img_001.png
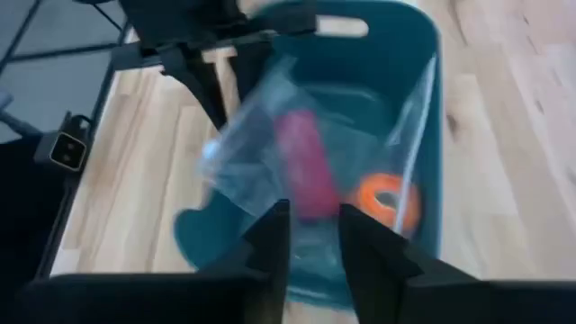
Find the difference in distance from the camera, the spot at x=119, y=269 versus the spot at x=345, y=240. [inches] The additional distance from the camera to the spot at x=119, y=269, beyond the spot at x=345, y=240, is 9.8 inches.
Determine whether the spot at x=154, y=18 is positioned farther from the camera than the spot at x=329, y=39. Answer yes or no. no
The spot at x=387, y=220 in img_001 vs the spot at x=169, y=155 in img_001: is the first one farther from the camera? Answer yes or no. no
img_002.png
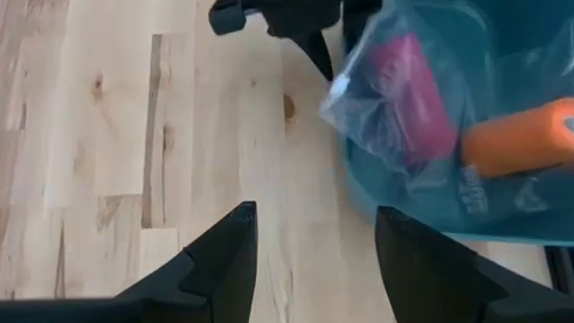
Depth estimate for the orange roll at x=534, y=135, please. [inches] The estimated depth of the orange roll at x=534, y=135 from the camera is 11.0 inches.
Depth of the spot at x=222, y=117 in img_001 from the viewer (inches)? The spot at x=222, y=117 in img_001 appears at a camera distance of 11.0 inches.
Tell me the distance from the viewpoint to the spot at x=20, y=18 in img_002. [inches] The distance between the lens and the spot at x=20, y=18 in img_002 is 15.0 inches.
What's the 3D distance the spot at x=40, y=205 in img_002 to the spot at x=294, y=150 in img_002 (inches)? From the spot at x=40, y=205 in img_002 to the spot at x=294, y=150 in img_002 it is 9.2 inches.
